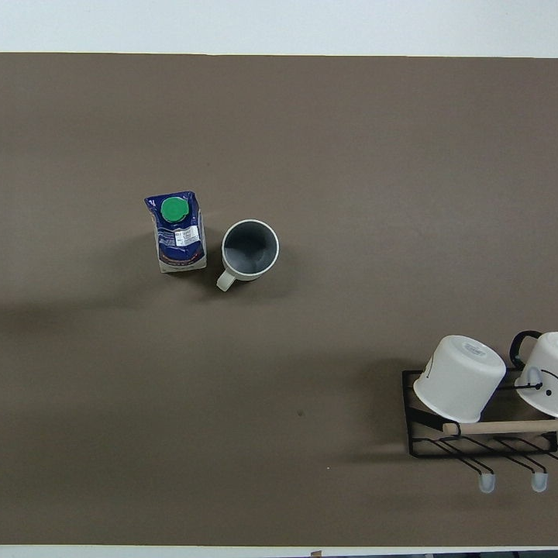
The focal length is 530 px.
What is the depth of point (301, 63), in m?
0.89
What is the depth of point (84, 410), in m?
0.84
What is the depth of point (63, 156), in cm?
88.1
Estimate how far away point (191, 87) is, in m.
0.89
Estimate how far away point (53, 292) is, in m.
0.85
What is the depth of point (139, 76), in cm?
89.0
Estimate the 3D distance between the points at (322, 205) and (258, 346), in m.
0.25
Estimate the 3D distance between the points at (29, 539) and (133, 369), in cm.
30.2
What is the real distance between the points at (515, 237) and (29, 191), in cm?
79.8
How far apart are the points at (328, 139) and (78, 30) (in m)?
0.47
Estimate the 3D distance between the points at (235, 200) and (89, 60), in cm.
34.1
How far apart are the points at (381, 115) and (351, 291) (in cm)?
30.2
